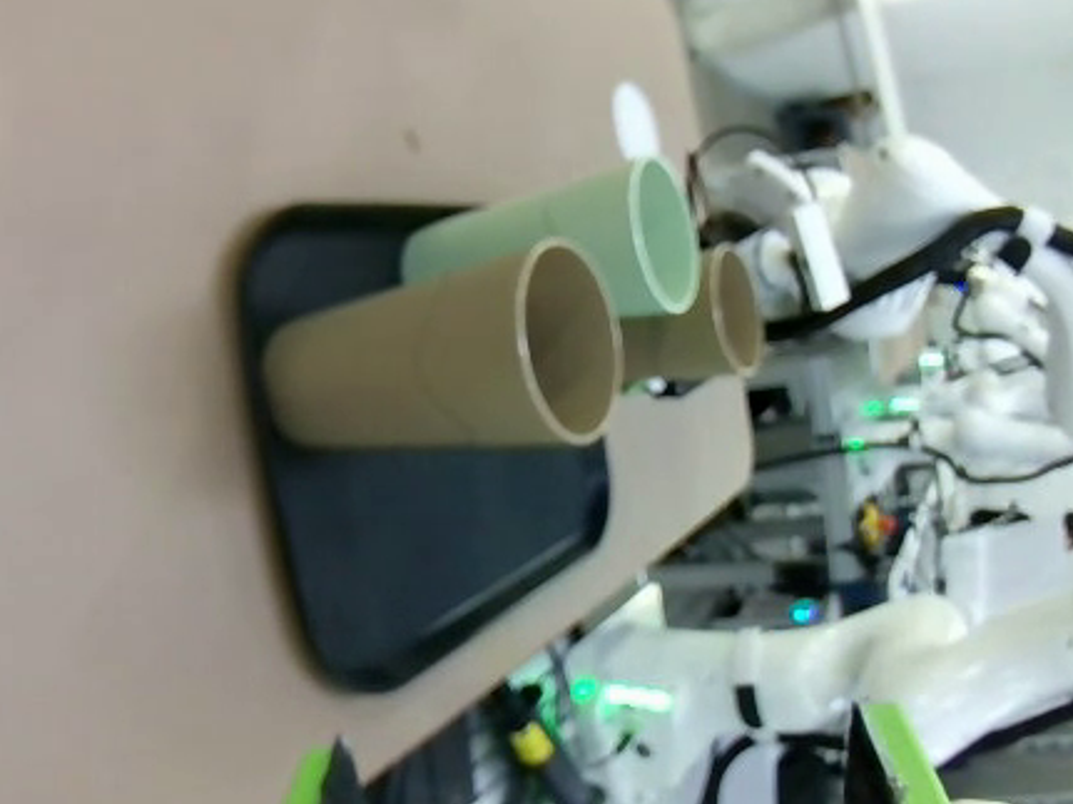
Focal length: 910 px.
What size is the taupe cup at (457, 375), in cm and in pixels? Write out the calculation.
True span ≈ 16.7 cm
Edge pixels: (284, 431), (616, 325)
Span in pixels = √((616 - 284)² + (431 - 325)²) = 349 px
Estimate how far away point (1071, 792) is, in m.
3.580
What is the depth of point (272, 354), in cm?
43.1
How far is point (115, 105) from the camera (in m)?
0.366
